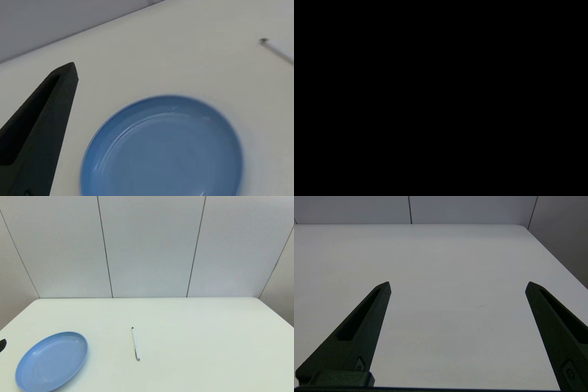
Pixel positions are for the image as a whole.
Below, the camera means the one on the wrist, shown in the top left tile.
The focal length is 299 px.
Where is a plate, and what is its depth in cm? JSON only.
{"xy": [161, 166], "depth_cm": 37.7}
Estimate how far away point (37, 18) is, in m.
0.562
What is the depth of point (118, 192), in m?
0.363
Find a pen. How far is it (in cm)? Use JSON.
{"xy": [281, 53], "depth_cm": 47.1}
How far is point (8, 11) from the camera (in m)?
0.533
